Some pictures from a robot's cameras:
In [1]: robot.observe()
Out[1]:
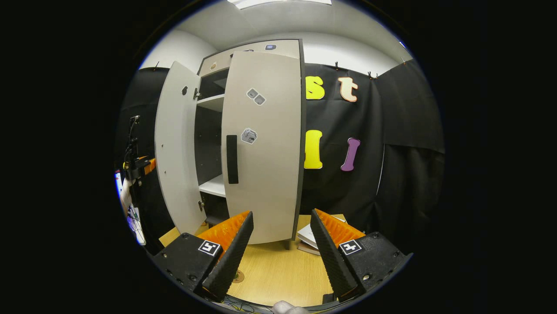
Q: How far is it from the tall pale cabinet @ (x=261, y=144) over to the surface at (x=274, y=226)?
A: 33.1 cm
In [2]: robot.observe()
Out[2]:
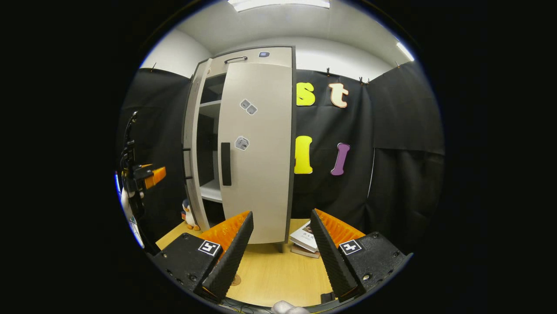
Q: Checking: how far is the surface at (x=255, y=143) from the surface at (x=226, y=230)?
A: 32.3 cm
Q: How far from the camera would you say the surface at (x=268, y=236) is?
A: 46.8 cm
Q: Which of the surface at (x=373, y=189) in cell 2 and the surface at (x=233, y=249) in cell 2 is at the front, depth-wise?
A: the surface at (x=233, y=249) in cell 2
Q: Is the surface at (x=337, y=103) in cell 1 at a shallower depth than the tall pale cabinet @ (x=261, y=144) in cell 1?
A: no
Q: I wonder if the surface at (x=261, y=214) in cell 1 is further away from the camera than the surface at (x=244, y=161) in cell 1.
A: yes
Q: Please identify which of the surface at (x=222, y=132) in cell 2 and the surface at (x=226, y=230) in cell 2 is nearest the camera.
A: the surface at (x=226, y=230) in cell 2
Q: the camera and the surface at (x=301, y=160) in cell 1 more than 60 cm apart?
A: no
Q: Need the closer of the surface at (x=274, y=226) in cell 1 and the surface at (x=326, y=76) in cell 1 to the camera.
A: the surface at (x=274, y=226) in cell 1
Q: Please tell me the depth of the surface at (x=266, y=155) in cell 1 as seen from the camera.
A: 36.8 cm
